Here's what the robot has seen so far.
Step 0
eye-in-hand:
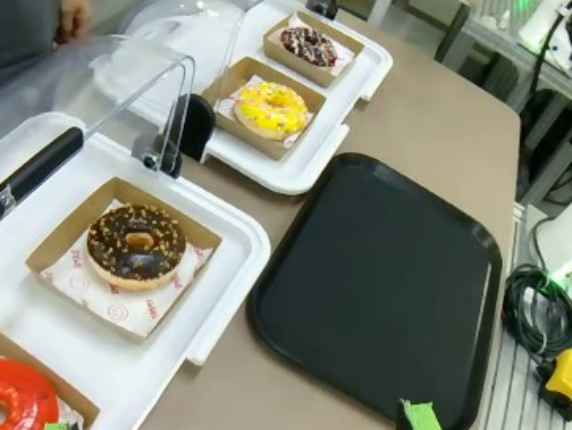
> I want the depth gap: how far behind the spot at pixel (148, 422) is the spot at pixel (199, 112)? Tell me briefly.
Just about 186 mm.
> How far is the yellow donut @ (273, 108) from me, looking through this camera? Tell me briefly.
Around 729 mm.
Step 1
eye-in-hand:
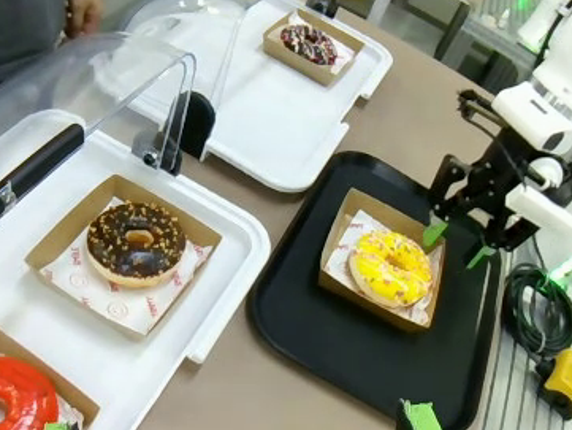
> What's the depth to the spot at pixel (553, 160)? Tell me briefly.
Close to 518 mm.
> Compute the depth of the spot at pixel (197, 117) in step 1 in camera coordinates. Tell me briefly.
Maybe 623 mm.
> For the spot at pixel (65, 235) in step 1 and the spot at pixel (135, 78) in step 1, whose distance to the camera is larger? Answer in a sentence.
The spot at pixel (65, 235) in step 1 sits farther back.
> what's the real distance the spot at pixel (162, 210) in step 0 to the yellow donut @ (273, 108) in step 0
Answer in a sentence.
I get 239 mm.
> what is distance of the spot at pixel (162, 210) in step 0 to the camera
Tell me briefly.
Around 561 mm.
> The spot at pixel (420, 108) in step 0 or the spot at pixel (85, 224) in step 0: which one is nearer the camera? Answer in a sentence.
The spot at pixel (85, 224) in step 0 is the nearer one.
